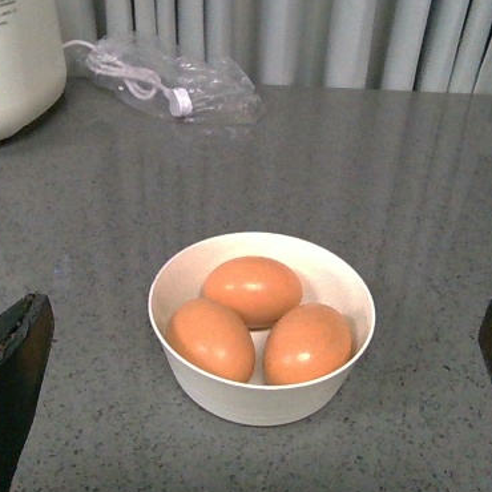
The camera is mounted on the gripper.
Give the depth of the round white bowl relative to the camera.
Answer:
247 millimeters
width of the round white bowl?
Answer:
116 millimeters
